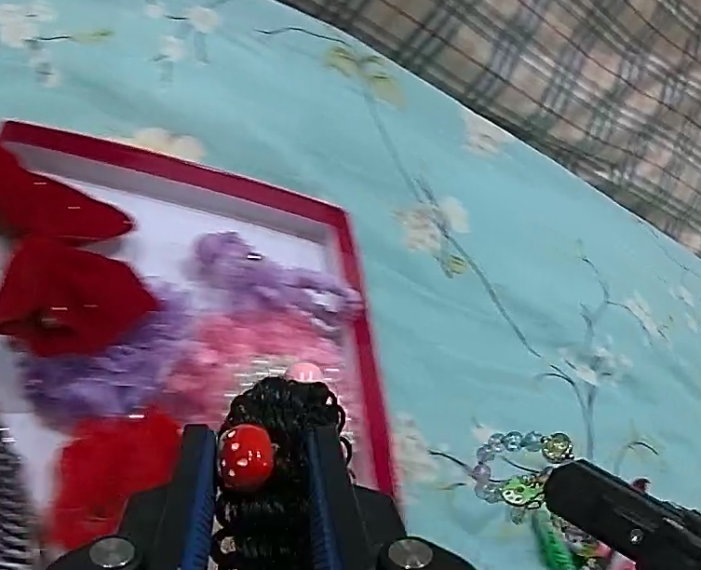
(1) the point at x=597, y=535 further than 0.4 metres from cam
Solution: no
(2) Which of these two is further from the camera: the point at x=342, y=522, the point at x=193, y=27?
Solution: the point at x=193, y=27
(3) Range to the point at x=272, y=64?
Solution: 0.401 metres
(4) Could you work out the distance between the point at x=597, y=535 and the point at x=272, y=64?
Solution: 0.365 metres
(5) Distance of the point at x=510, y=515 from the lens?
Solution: 0.324 metres
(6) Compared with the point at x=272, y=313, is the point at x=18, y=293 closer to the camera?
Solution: yes
